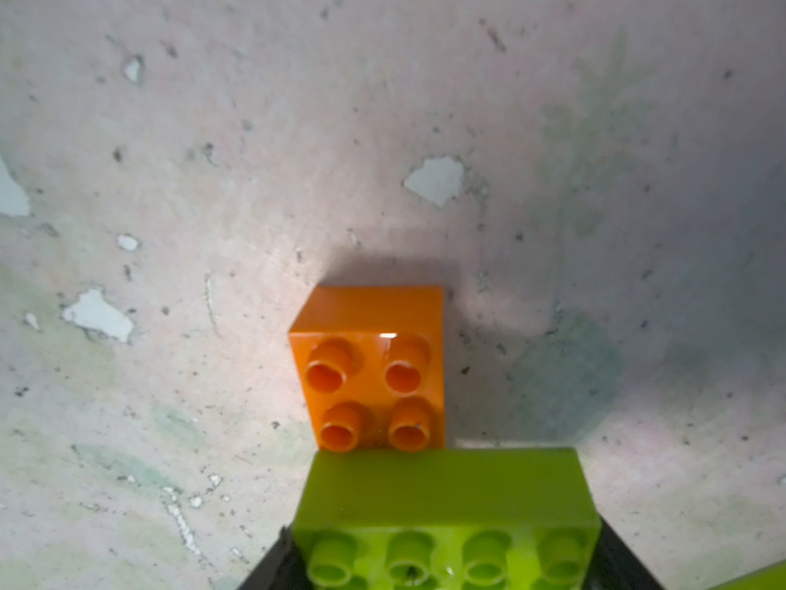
Can you tell if your hand is to the right of the orange brick at (x=366, y=334)? Yes or no? -> yes
Down or up in the picture: which way must the lime-green studded plastic brick at (x=470, y=527) go to end up at the orange brick at (x=366, y=334)? -> up
